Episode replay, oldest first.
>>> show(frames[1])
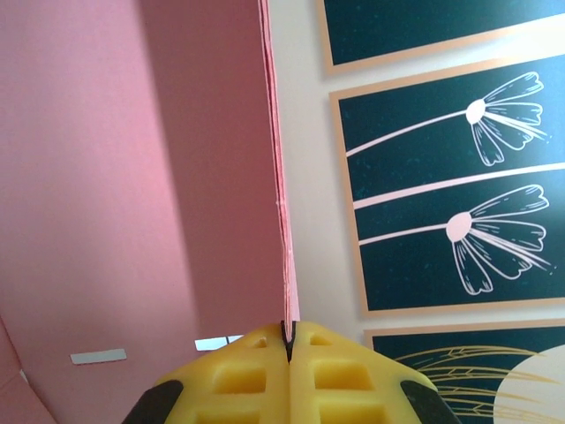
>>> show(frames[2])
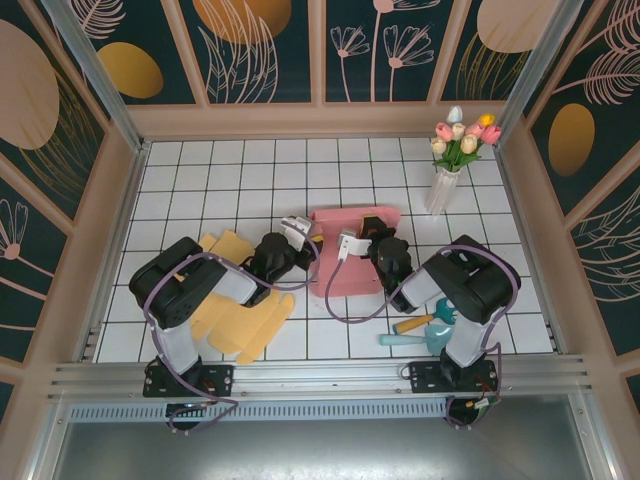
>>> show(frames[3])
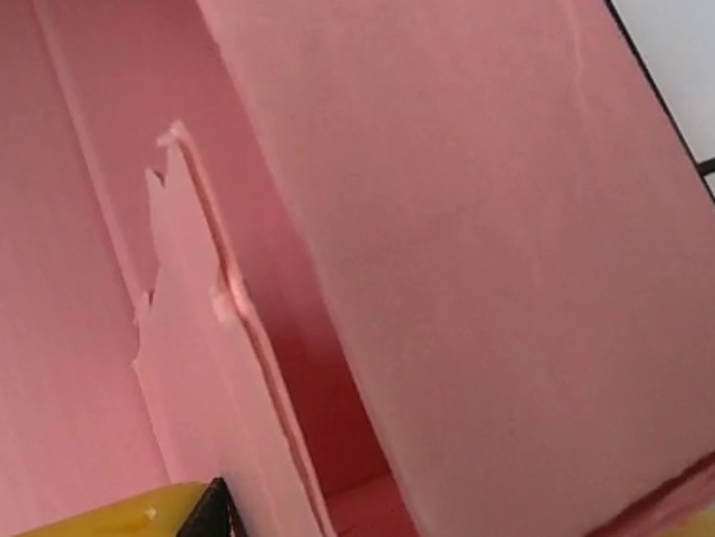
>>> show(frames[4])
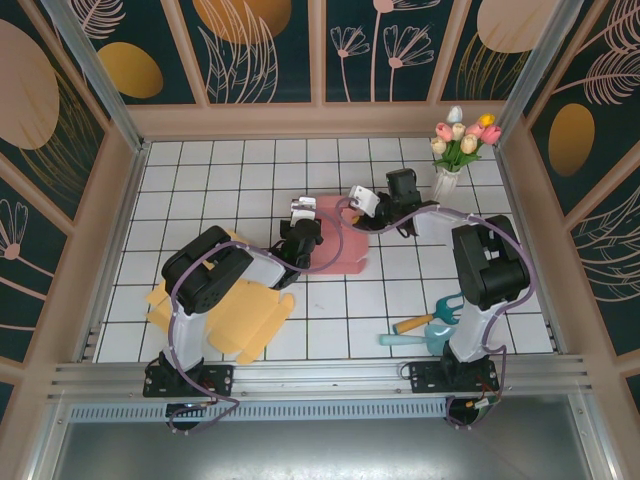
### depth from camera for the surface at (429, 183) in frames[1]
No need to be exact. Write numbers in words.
Forty-six centimetres

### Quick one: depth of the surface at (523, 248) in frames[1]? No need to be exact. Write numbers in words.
Forty-six centimetres

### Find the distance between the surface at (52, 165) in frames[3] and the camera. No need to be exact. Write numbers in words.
Fifteen centimetres

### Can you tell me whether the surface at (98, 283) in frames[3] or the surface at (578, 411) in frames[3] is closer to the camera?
The surface at (578, 411) in frames[3]

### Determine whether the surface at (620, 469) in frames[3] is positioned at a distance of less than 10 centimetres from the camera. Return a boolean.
True

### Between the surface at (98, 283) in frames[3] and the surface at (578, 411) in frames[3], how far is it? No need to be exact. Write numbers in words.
Eleven centimetres

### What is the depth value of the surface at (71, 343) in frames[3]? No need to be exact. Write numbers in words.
Fifteen centimetres

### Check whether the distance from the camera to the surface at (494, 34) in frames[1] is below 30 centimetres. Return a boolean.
False

